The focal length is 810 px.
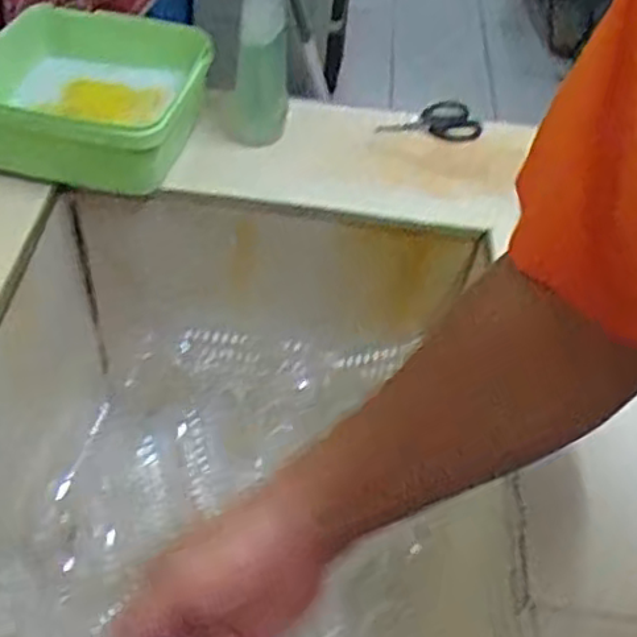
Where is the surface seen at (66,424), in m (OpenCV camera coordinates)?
(-0.259, 0.108, 0.830)

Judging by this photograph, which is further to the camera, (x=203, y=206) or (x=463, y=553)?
(x=203, y=206)

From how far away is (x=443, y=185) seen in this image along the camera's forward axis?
0.80 m

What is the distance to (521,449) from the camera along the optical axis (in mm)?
460

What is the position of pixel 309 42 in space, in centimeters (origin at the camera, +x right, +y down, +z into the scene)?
(-2.8, -84.7, 246.3)

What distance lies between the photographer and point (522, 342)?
0.44 metres

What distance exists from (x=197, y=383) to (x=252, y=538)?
17.46 inches

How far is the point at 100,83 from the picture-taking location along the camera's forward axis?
798 mm

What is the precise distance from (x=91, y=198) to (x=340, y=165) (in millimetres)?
247

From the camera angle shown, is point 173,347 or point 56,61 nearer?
point 56,61

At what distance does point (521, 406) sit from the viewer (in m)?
0.45

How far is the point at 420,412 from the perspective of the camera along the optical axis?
453 millimetres

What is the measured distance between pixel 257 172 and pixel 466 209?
201 millimetres

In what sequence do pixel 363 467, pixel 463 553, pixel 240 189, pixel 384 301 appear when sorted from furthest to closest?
pixel 384 301
pixel 240 189
pixel 463 553
pixel 363 467

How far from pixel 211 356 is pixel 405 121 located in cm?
32.5

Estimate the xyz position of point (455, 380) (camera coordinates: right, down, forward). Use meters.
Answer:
(0.075, 0.034, 0.450)

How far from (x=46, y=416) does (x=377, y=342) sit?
34.7 centimetres

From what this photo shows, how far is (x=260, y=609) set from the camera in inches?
17.26

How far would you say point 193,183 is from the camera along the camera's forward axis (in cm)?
74.1

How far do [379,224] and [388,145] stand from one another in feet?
0.41

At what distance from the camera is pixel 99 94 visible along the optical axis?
80.6 cm

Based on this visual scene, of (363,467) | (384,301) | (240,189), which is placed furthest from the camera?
(384,301)

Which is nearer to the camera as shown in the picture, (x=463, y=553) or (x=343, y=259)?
(x=463, y=553)
